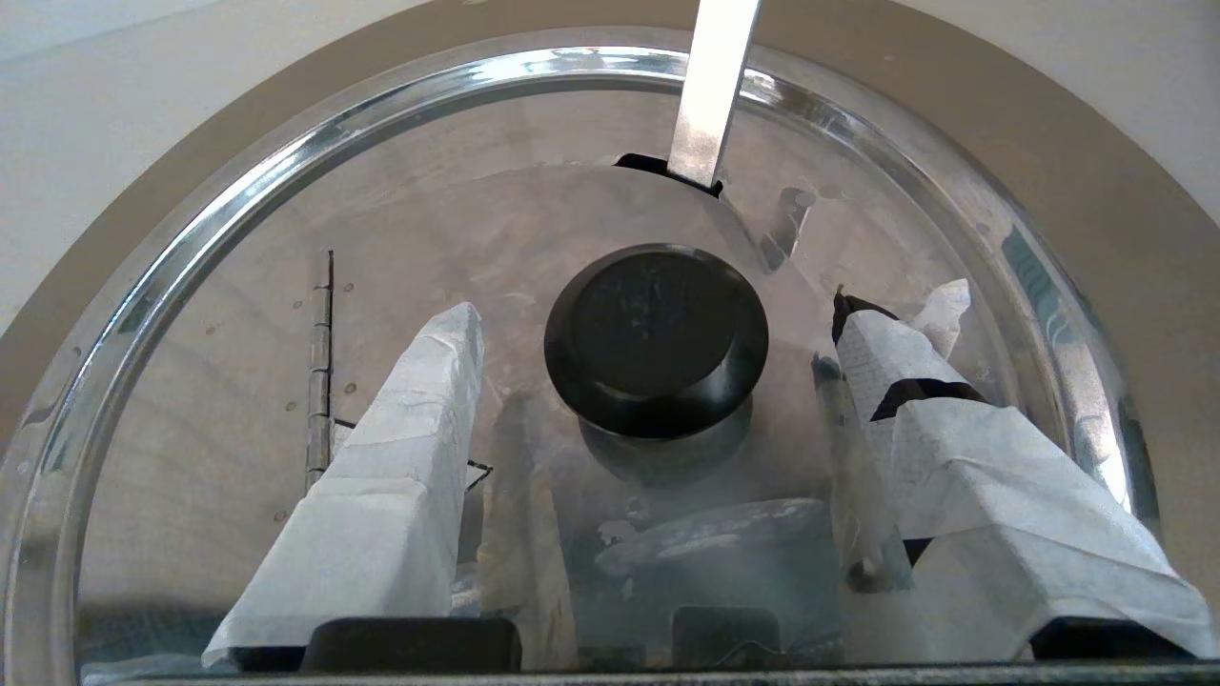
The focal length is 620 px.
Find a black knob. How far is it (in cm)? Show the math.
Position in the image: (654, 349)
Endpoints: (544, 341), (767, 341)
Size in the image = 767 - 544 = 223 px
True size: about 4.5 cm
Depth = focal length * true size / size in the image = 620 * 4.5 / 223 = 12.5 cm
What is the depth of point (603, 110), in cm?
18.9
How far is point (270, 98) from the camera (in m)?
0.204
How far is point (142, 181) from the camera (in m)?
0.194
